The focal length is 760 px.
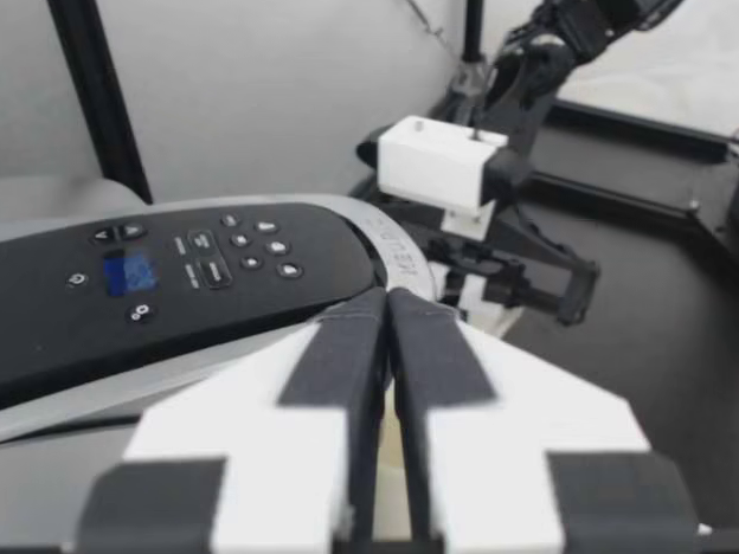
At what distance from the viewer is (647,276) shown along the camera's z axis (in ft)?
2.024

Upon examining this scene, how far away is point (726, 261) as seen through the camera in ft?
2.033

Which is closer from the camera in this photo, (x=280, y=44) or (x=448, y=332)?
(x=448, y=332)

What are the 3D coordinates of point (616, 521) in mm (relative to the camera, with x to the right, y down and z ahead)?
(18, 18, 54)

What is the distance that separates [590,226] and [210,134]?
1.105 ft

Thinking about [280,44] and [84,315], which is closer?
[84,315]

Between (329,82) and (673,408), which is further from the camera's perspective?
(329,82)

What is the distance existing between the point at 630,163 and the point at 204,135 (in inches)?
15.92

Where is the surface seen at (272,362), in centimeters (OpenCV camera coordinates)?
(-1.1, 1.0, 8.4)

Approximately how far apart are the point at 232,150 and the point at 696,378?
1.269 ft

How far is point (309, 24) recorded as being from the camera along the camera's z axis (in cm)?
61.5

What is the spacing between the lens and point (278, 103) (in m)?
0.621

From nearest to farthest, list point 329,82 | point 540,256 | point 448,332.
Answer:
point 448,332
point 540,256
point 329,82

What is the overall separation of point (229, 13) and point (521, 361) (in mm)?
505

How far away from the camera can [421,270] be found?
0.323 metres

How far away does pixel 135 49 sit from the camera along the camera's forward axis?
0.477m

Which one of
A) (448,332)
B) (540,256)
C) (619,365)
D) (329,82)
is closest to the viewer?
(448,332)

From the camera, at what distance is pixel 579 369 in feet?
1.797

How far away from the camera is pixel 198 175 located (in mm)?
573

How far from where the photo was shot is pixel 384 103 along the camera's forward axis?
30.13 inches

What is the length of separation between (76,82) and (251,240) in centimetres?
22.1

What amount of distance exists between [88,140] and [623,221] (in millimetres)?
448

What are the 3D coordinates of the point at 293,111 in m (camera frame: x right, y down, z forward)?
(-0.065, -0.140, 0.642)
